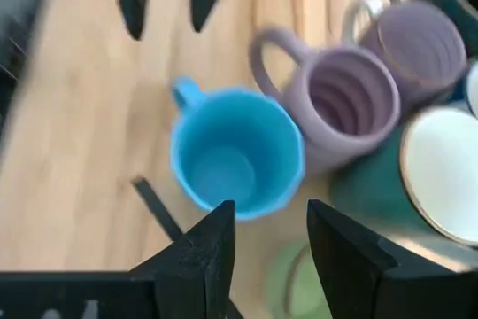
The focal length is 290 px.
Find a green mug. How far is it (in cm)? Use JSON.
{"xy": [437, 176], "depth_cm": 18.5}
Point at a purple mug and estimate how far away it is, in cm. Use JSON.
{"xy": [344, 72], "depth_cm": 24.5}
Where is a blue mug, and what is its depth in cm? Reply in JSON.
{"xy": [242, 174], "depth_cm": 27.8}
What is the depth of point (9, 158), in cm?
36.9
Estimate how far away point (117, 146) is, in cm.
40.3
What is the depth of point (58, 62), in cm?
41.8
